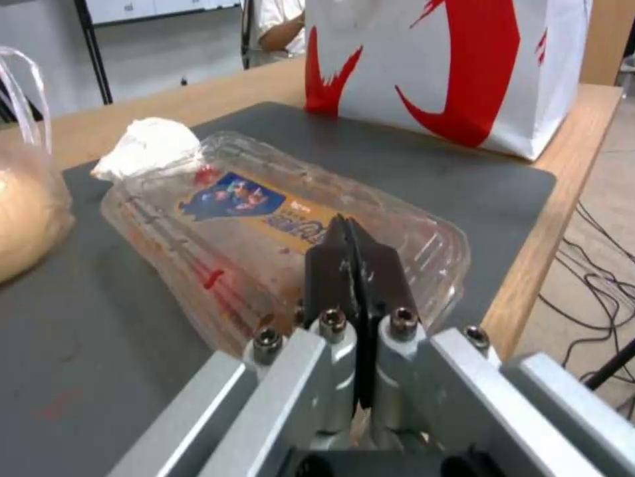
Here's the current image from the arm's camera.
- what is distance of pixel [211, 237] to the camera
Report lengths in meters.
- 0.195 metres
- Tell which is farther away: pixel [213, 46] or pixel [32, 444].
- pixel [213, 46]
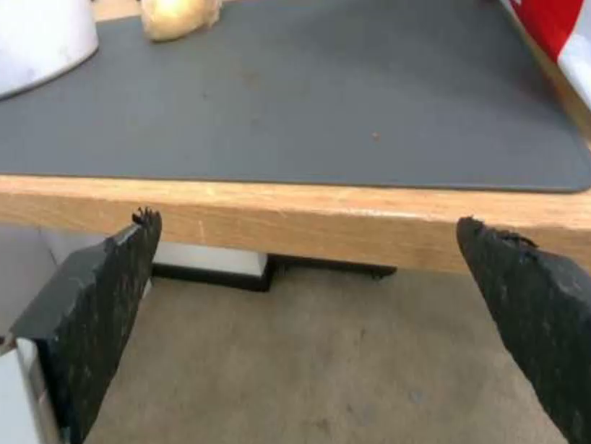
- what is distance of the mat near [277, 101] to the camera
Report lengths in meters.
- 0.257 metres
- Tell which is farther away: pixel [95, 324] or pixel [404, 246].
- pixel [404, 246]
